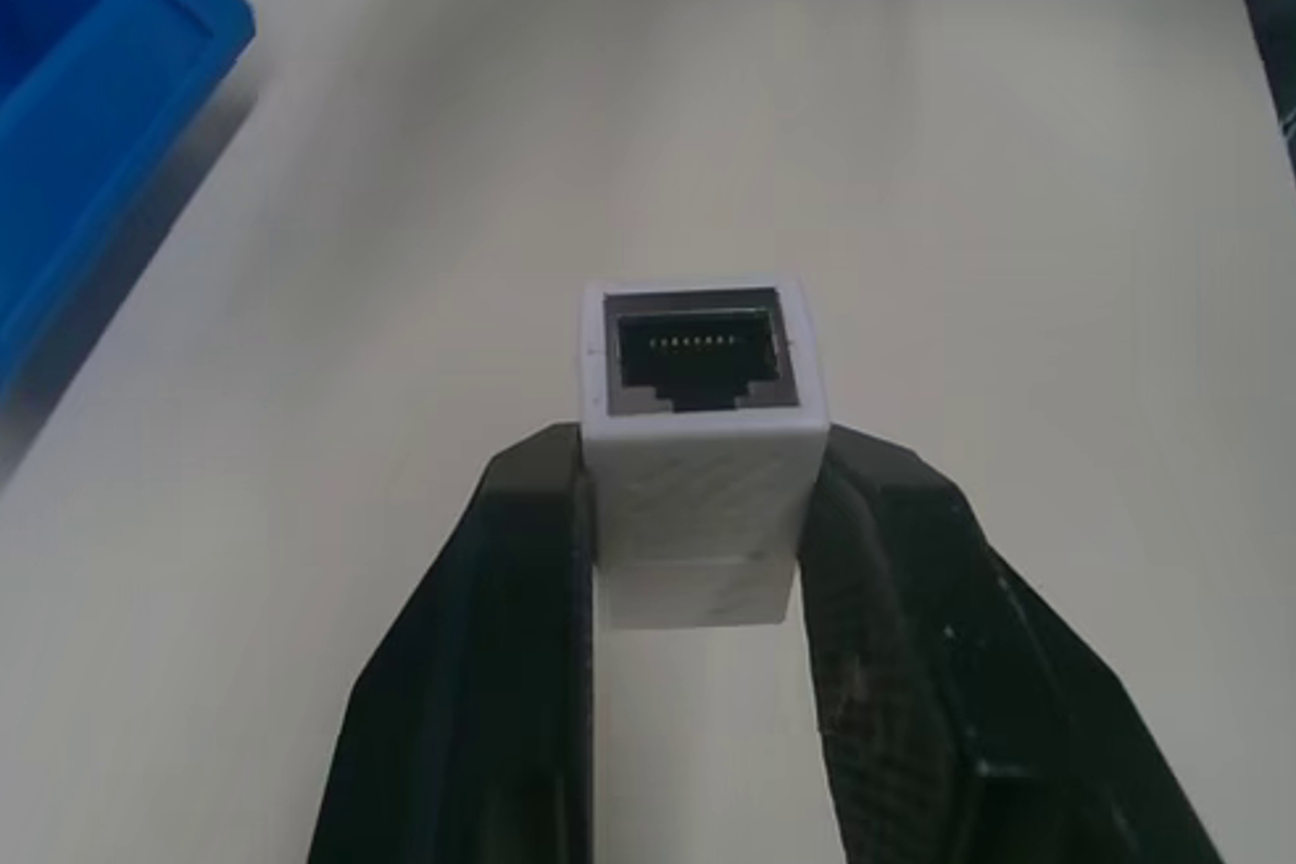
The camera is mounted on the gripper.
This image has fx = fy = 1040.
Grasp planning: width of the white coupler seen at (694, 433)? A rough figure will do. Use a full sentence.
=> From the image, the width of the white coupler seen at (694, 433) is estimated at 2 cm.
